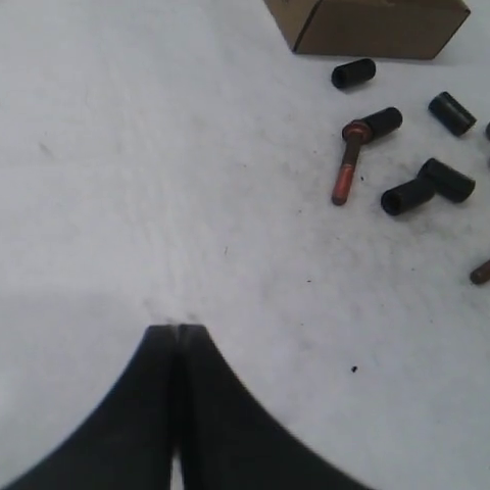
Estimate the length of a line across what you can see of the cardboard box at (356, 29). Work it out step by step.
Real span ≈ 15.0 cm
Opposite edges: (281, 29), (457, 29)
Span in pixels = 457 − 281 = 176 px
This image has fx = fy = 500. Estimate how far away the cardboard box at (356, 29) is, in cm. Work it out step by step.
Distance from the camera = focal length × real span / span in pixels = 500 × 15.0 / 176 = 42.6 cm
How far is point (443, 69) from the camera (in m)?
0.440
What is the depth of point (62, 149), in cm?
28.8
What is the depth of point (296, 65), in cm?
39.4
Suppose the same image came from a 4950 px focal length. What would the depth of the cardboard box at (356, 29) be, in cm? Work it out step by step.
Distance from the camera = focal length × real span / span in pixels = 4950 × 15.0 / 176 = 421.9 cm
